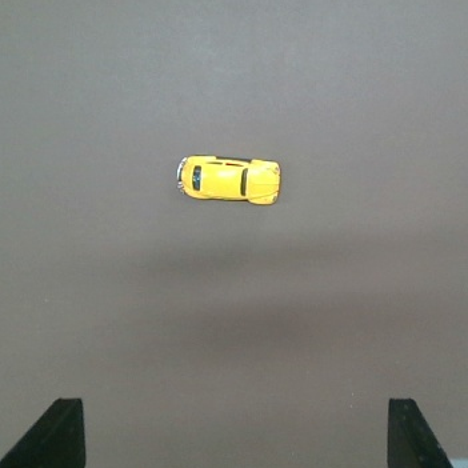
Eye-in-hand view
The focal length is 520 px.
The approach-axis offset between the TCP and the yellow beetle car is 39.0 centimeters.
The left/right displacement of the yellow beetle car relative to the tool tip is 5.9 centimeters to the left.
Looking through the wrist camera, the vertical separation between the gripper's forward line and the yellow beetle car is 6.9 centimeters up.
